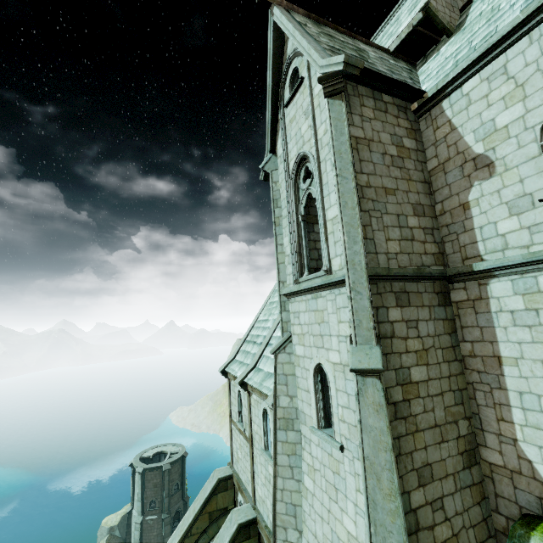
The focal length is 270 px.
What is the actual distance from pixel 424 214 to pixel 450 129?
7.94 ft

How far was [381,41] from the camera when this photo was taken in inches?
535

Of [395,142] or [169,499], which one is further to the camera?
[169,499]

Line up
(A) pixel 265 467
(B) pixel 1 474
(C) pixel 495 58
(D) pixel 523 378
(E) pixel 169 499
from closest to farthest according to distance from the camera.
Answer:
(D) pixel 523 378, (C) pixel 495 58, (A) pixel 265 467, (E) pixel 169 499, (B) pixel 1 474

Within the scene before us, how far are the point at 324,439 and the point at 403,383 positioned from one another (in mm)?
2786

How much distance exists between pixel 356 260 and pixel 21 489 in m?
102

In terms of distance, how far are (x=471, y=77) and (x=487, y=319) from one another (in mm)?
6224

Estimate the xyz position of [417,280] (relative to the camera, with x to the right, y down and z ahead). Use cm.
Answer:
(379, 23, 707)

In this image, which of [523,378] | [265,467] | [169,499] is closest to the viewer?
[523,378]

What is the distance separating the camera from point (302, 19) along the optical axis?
9836 millimetres

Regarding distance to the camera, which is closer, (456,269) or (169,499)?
(456,269)

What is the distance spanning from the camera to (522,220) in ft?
19.9

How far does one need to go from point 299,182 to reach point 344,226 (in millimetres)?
3428

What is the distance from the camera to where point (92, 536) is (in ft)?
177

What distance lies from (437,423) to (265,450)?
8.18 meters

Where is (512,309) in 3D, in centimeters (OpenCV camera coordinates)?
(552, 87, 623)

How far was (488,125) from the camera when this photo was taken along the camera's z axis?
671cm

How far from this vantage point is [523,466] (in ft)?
19.7

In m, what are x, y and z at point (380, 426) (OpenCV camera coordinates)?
(2.19, 3.11, 5.45)

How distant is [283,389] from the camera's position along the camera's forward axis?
30.4 feet

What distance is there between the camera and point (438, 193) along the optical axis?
7871mm

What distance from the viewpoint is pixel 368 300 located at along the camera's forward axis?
20.2 ft

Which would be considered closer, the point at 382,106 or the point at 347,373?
the point at 347,373
